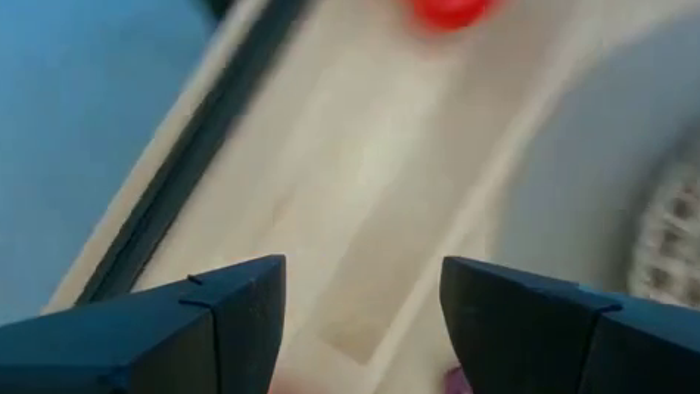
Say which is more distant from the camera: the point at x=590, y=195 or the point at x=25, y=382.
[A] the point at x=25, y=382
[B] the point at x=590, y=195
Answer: B
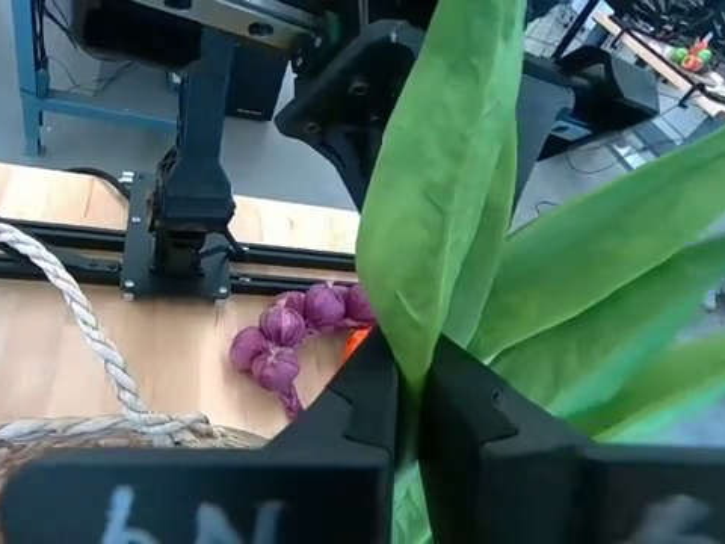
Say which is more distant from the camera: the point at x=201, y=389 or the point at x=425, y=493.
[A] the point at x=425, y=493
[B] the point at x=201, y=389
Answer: B
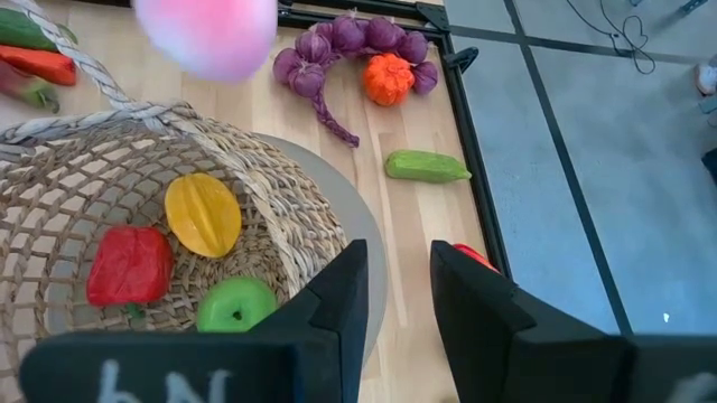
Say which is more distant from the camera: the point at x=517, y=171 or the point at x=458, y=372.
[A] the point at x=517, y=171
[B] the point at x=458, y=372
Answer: A
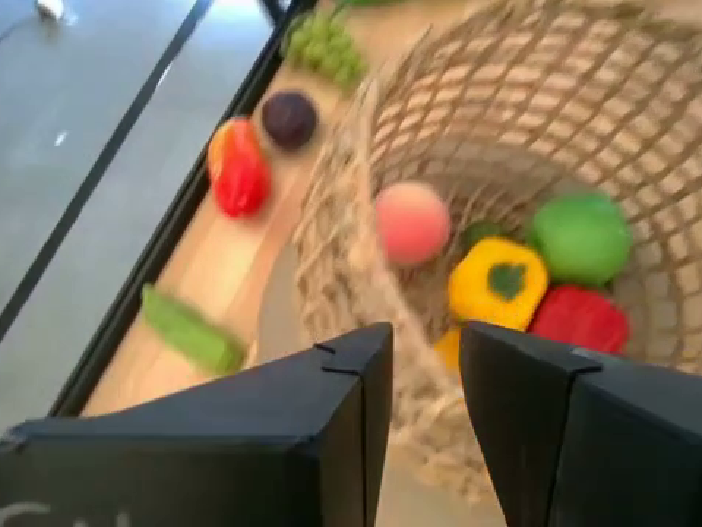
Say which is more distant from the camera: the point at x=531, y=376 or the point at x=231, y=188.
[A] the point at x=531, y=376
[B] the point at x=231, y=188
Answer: B
